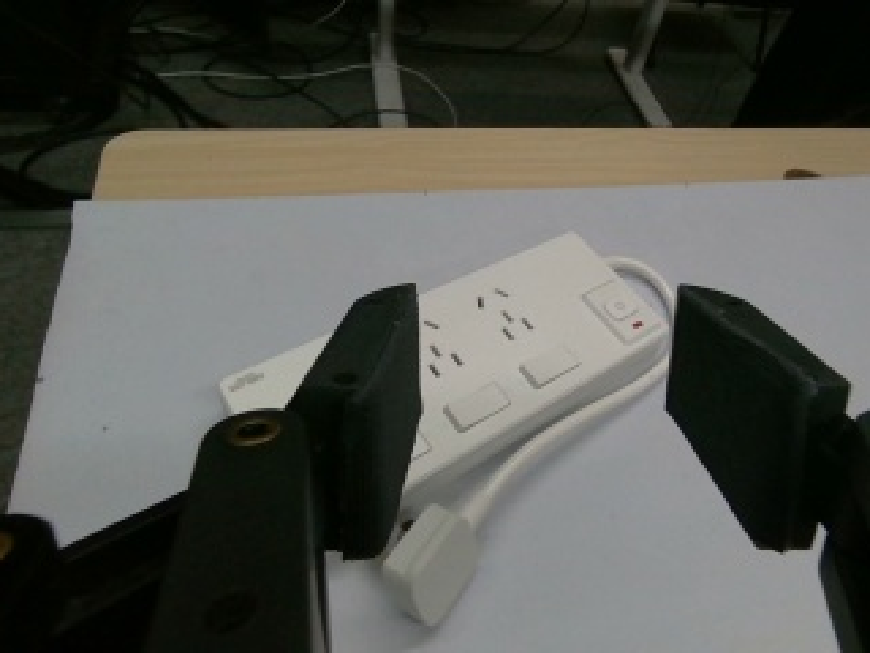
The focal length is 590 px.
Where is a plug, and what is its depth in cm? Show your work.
Position in the image: (430, 561)
Endpoints: (402, 605), (465, 520)
Size in the image = sqrt((465 - 402)^2 + (605 - 520)^2) = 106 px
Physical size: about 3.8 cm
Depth = focal length * physical size / size in the image = 590 * 3.8 / 106 = 21.2 cm
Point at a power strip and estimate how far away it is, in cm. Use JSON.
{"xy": [542, 333], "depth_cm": 30.0}
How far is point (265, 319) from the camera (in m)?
0.306
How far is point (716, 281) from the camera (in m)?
0.381
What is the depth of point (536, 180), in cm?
44.4
